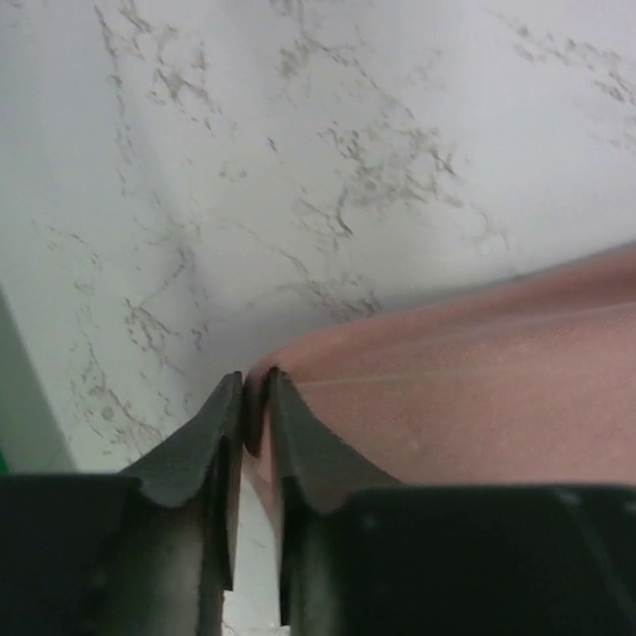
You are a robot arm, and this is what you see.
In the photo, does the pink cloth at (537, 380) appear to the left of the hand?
No.

